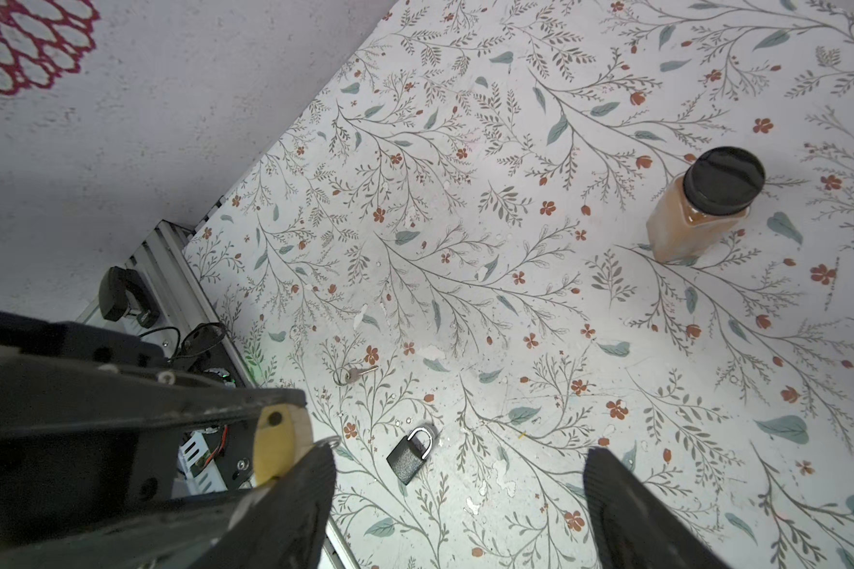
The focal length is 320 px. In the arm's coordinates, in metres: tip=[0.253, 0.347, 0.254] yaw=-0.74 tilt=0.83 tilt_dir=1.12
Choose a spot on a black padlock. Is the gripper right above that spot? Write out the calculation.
Black padlock: pixel (408, 455)
Going straight down, the gripper lands at: (531, 417)
Error right in the picture ~ -0.120 m
Error up in the picture ~ -0.033 m
Picture right, in the arm's axes = (cos(yaw), sin(yaw)) = (cos(-0.74), sin(-0.74)) = (0.738, -0.674)
Picture up, in the arm's axes = (-sin(yaw), cos(yaw)) = (0.674, 0.738)
Move = error right * picture right + error up * picture up = -0.120 * (0.738, -0.674) + (-0.033) * (0.674, 0.738) = (-0.111, 0.057) m
New position = tip + move = (0.253, 0.347) + (-0.111, 0.057) = (0.142, 0.404) m
Length of the move = sqrt((-0.111)**2 + 0.057**2) = 0.125 m
Lined up (within 0.02 m)? 0.125 >= 0.02, so no
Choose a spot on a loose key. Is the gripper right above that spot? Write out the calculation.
Loose key: pixel (354, 374)
Going straight down, the gripper lands at: (531, 417)
Error right in the picture ~ -0.193 m
Error up in the picture ~ 0.041 m
Picture right, in the arm's axes = (cos(yaw), sin(yaw)) = (cos(-0.74), sin(-0.74)) = (0.738, -0.674)
Picture up, in the arm's axes = (-sin(yaw), cos(yaw)) = (0.674, 0.738)
Move = error right * picture right + error up * picture up = -0.193 * (0.738, -0.674) + 0.041 * (0.674, 0.738) = (-0.115, 0.160) m
New position = tip + move = (0.253, 0.347) + (-0.115, 0.160) = (0.138, 0.507) m
Length of the move = sqrt((-0.115)**2 + 0.160**2) = 0.197 m
Lined up (within 0.02 m)? 0.197 >= 0.02, so no
